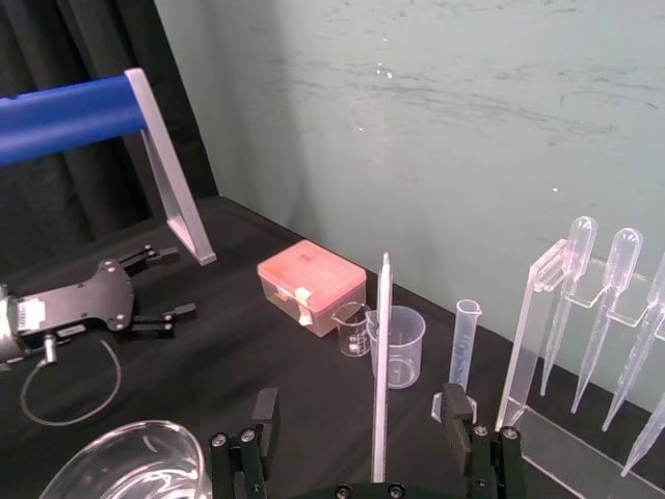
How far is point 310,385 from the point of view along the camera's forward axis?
42.8 centimetres

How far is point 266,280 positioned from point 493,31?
18.31 inches

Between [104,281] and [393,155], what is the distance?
58.3cm

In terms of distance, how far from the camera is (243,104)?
1149 millimetres

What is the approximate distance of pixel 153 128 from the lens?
551 millimetres

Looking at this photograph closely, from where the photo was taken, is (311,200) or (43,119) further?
(311,200)

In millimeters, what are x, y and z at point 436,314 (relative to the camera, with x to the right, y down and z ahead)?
(122, 71, 498)

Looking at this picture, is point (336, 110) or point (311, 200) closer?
point (336, 110)

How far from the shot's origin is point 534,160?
0.61 meters

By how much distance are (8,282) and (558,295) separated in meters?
0.78

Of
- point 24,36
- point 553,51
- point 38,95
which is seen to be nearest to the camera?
point 38,95

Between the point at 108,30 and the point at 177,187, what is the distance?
1.321 feet

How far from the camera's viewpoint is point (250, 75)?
41.72 inches

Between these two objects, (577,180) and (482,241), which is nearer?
(577,180)

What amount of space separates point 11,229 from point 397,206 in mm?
969

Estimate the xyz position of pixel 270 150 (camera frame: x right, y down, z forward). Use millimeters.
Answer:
(-186, -299, 1156)

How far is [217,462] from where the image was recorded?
0.14 m

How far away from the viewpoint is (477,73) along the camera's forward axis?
612mm

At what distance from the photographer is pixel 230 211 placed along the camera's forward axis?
783mm

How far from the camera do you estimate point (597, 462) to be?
32.8 cm

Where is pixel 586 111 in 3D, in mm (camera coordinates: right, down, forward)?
(326, -188, 528)

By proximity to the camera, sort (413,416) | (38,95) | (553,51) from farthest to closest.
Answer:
(553,51), (38,95), (413,416)

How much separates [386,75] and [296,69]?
0.27m
